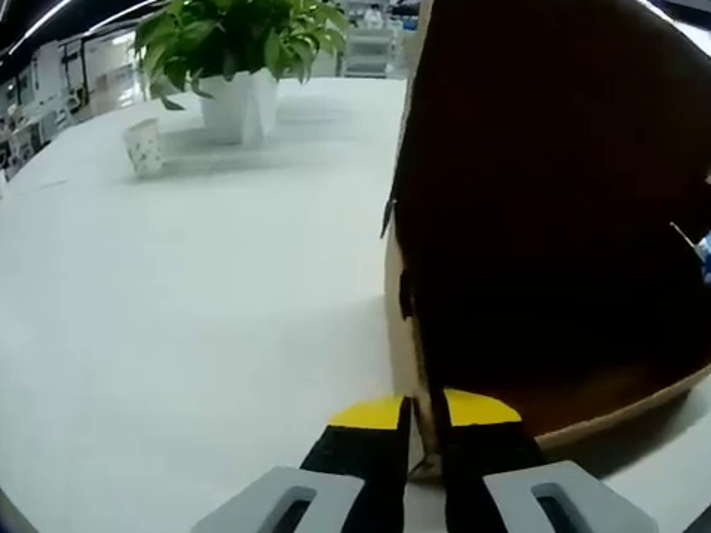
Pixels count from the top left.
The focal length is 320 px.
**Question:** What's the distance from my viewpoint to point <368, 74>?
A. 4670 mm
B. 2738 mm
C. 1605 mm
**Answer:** B

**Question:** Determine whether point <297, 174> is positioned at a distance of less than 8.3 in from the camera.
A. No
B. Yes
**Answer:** A

